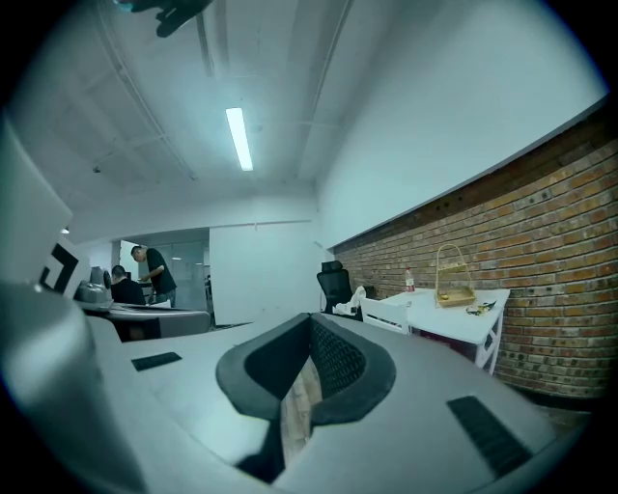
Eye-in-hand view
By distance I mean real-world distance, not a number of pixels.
Calculate the distance from the spot at <424, 135> to the spot at <289, 283>. 2.85 meters
Calculate the distance from the spot at <421, 276> to the spot at <253, 118>. 2.67 meters
Calculate the distance from the spot at <308, 196> to the spot at <312, 246>. 1.13 meters
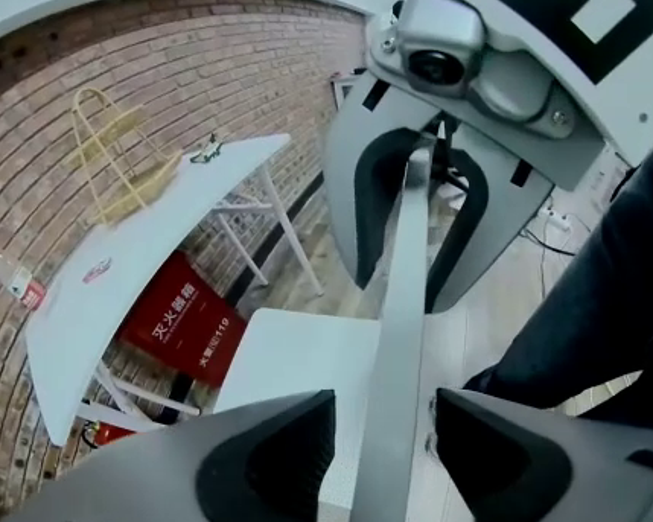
Calculate the distance from the spot at <324, 254> to the spot at <548, 250>. 1.31 meters
Calculate the distance from the spot at <465, 104> to the spot at <486, 145>. 0.02 meters
Calculate the distance from the spot at <256, 250> to the spot at <394, 152>. 1.36 meters
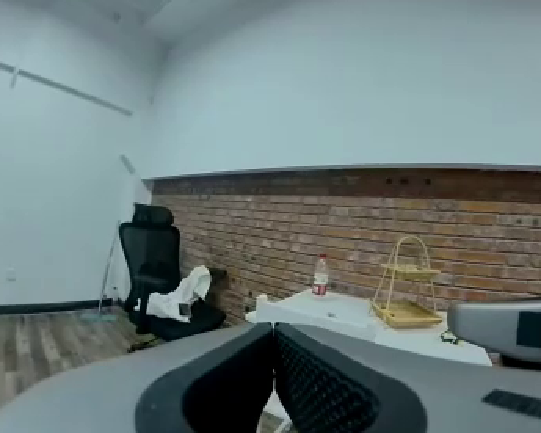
Calculate the distance from the spot at <69, 300> to the spot at <170, 99>. 2.15 meters
Calculate the distance from the spot at <107, 201> to the spot at <314, 181>. 1.97 meters
Calculate the distance from the spot at <165, 148> to the spot at <149, 179>. 0.38 meters
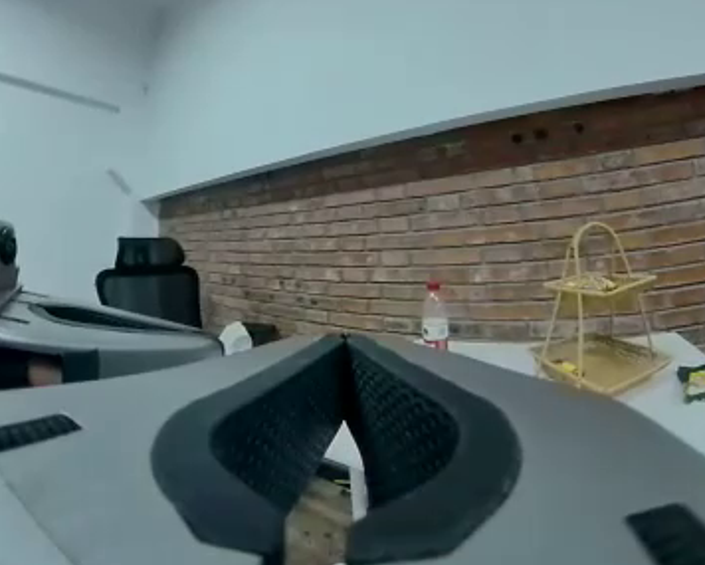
Calculate the distance from the spot at <505, 84> to the spot at <412, 18>. 0.39 meters
Calculate the distance from the spot at <240, 288> to the spot at <169, 125>. 1.12 meters
Calculate the distance from the spot at <347, 6> to the spot at <341, 177>. 0.67 meters
